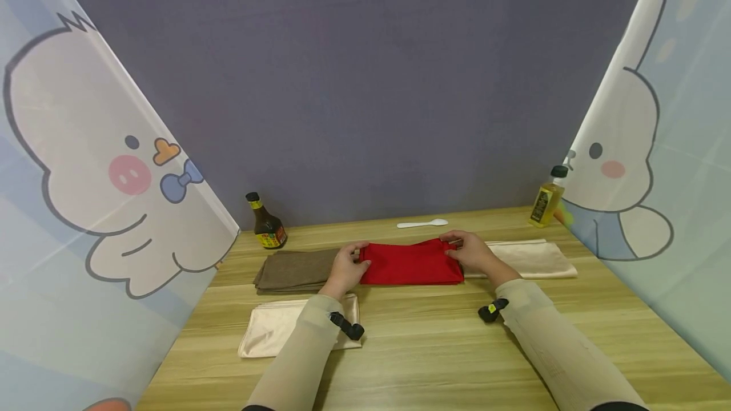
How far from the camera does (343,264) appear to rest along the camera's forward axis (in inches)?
22.17

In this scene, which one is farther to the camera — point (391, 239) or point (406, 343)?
point (391, 239)

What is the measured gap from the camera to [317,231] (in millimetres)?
826

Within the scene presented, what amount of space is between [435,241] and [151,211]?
2.173 ft

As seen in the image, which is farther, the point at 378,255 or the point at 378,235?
the point at 378,235

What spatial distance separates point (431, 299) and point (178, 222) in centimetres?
63.5

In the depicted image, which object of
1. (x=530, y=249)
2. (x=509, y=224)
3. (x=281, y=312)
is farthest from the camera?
(x=509, y=224)

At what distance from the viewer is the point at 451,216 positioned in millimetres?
846

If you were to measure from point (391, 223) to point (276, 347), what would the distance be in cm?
47.1

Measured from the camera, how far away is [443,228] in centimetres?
75.0

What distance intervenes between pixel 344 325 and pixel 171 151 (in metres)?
0.59

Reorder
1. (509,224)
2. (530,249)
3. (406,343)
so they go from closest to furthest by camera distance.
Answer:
(406,343)
(530,249)
(509,224)

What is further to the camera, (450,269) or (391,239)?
(391,239)

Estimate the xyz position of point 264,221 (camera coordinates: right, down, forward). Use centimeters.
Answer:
(-29.4, 5.0, 73.1)

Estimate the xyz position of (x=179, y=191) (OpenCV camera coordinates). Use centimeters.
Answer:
(-45.7, -3.8, 62.6)

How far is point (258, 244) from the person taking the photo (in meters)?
0.82

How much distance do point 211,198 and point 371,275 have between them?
0.51 metres

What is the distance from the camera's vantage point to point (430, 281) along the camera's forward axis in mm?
615

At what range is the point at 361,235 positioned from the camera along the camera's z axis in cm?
76.0

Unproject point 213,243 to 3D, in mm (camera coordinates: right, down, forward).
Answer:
(-440, 122, 736)

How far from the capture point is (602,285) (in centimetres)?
55.6

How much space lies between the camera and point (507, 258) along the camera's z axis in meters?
0.64

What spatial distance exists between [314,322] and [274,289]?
0.21 metres
